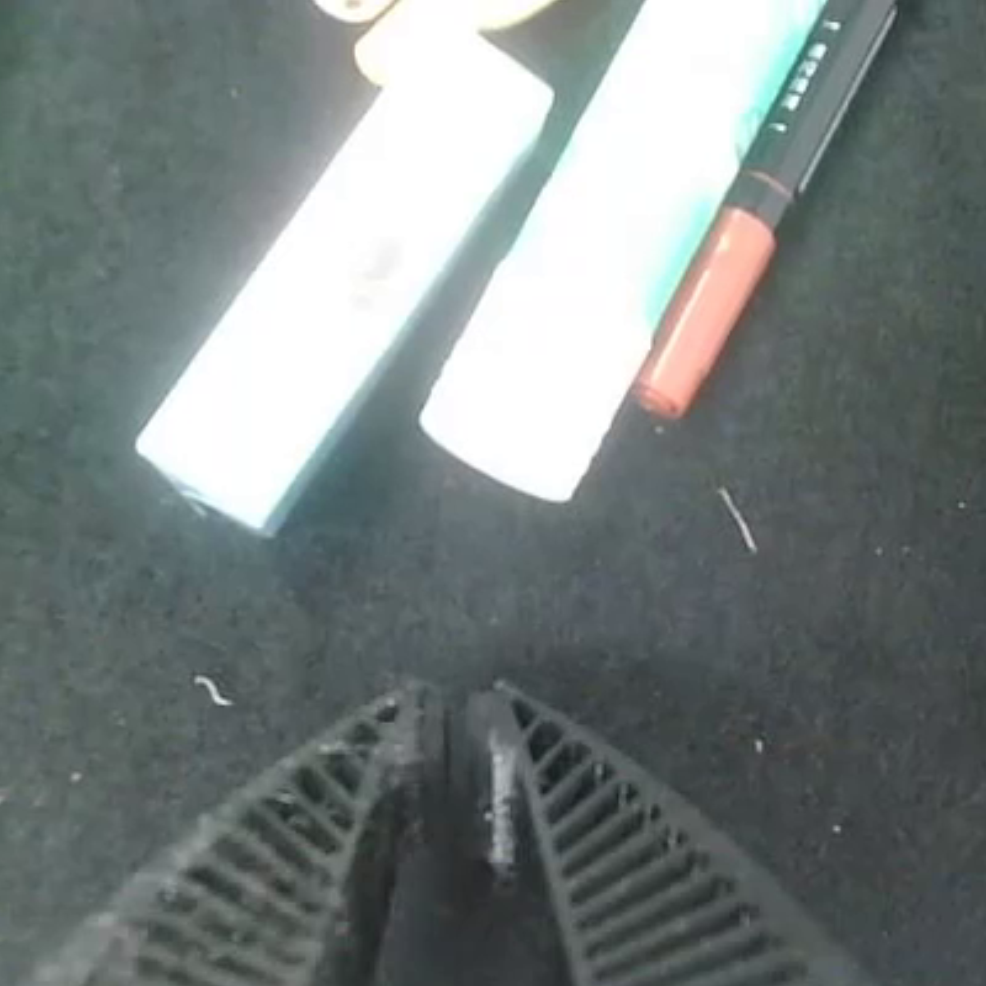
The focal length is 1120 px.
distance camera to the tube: 5 in
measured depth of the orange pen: 6 in
